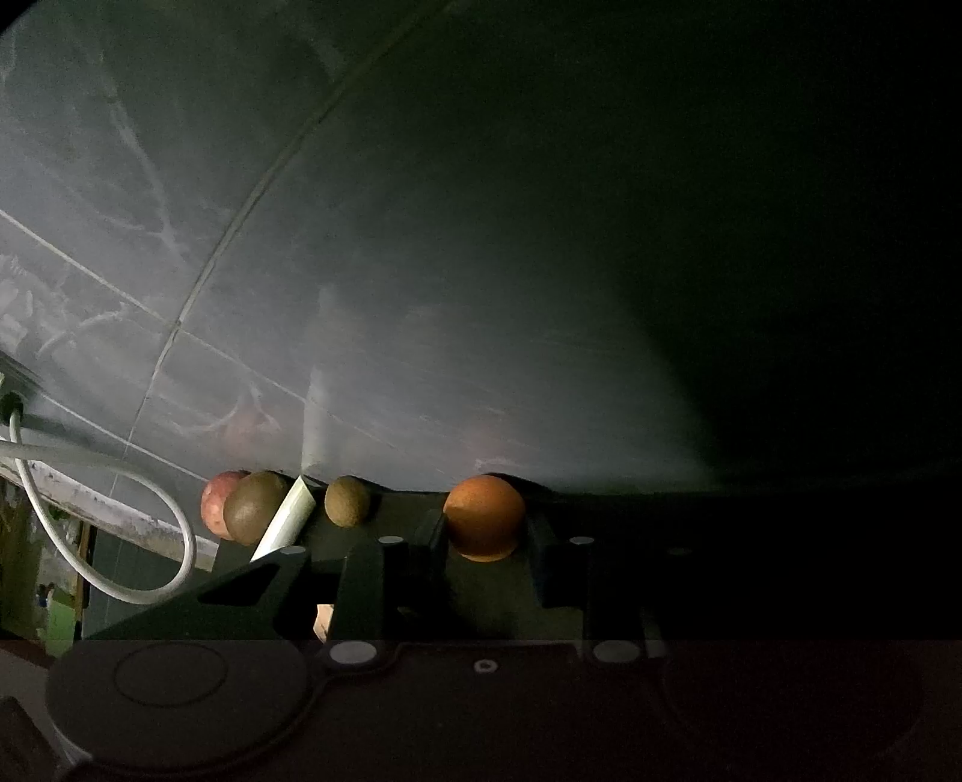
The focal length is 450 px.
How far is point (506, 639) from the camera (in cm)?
15.7
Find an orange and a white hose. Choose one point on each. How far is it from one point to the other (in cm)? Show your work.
Orange: at (484, 516), depth ≈ 14.2 cm
White hose: at (189, 542), depth ≈ 52.3 cm
Difference across the image ≈ 44.9 cm
Depth difference = 52.3 − 14.2 = 38.1 cm
Total distance = √(difference across the image² + depth difference²) = √(44.9² + 38.1²) = 58.9 cm
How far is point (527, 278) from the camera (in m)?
0.071
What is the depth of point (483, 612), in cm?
17.0
